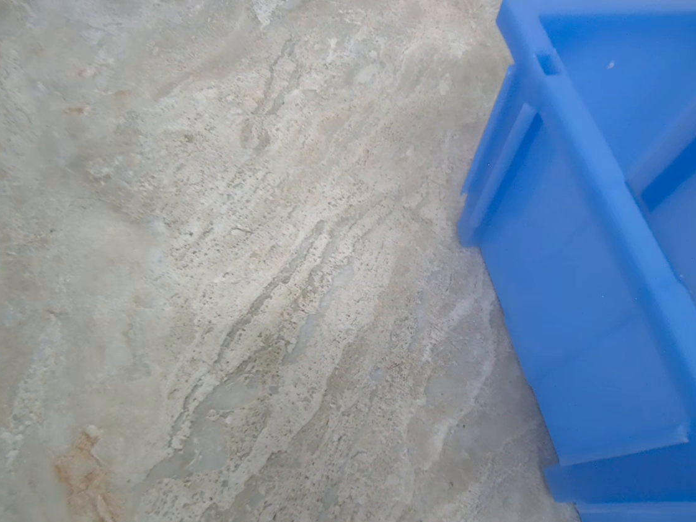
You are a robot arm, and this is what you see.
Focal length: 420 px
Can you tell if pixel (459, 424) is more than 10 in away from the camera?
No.

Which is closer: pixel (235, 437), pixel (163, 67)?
Pixel (235, 437).

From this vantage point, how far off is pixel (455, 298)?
9.0 in.

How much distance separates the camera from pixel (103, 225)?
9.8 in.

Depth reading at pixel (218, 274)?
9.3 in.

